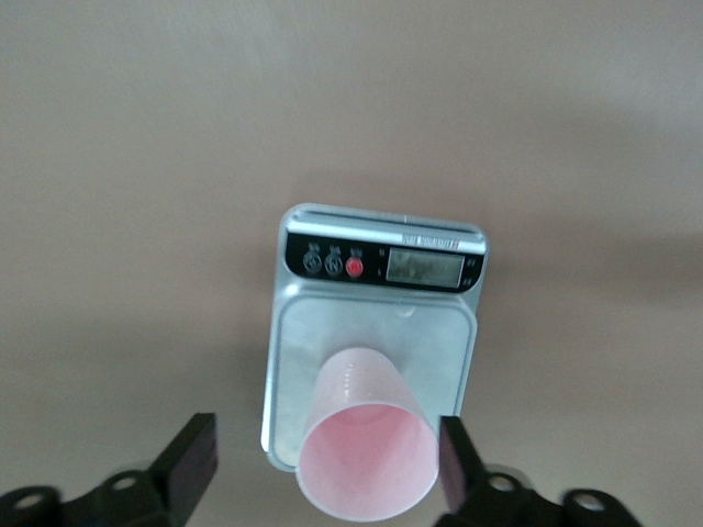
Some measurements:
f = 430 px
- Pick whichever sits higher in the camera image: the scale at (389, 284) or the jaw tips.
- The scale at (389, 284) is higher in the camera image.
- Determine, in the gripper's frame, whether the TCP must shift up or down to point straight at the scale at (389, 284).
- It's up in the gripper's frame.
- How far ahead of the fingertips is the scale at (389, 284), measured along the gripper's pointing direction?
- That'd be 14.1 centimeters.
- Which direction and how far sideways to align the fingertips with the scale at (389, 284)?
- Just about 3.4 centimeters to the right.
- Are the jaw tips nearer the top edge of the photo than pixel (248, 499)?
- Yes.
